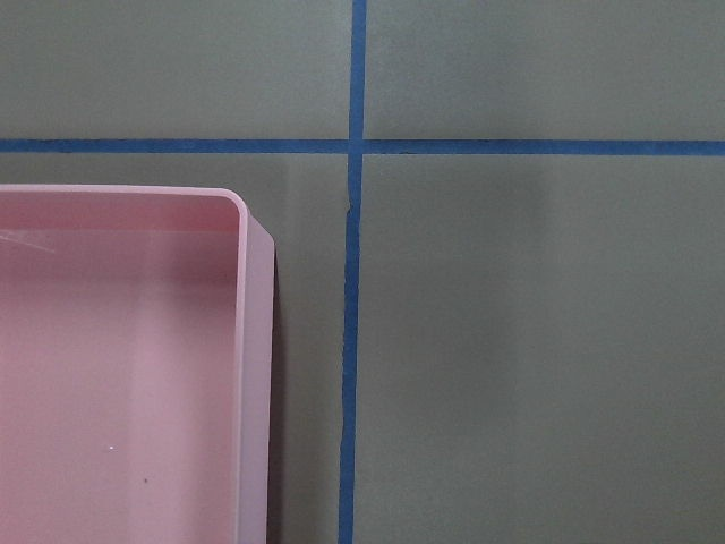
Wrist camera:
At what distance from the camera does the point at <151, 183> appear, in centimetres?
38.1
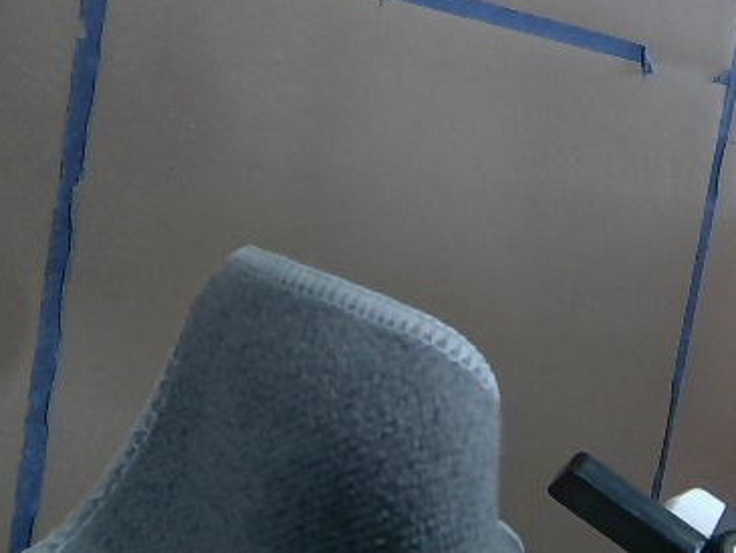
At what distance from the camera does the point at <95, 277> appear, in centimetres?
36.2
